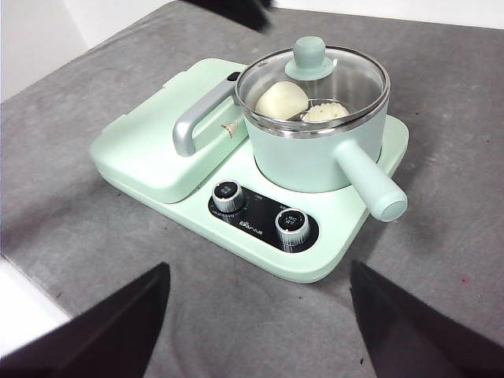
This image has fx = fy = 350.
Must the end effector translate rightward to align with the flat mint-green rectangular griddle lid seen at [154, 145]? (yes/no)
No.

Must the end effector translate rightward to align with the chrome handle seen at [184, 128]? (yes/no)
No.

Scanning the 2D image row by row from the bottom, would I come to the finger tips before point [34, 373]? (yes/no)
No.

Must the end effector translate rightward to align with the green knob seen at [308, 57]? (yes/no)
Yes.

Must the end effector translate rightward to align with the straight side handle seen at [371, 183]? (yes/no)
Yes.

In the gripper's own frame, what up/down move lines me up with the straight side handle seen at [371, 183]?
3.5 cm down.

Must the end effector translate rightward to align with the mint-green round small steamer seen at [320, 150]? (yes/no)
Yes.

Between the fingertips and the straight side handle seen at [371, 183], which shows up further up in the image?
The straight side handle seen at [371, 183].

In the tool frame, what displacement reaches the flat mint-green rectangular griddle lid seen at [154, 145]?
12.8 cm left; 3.8 cm down; 32.5 cm forward.

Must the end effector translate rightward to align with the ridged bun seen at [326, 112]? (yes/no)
Yes.

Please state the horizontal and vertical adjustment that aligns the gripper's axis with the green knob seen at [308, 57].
4.8 cm right; 6.6 cm up.

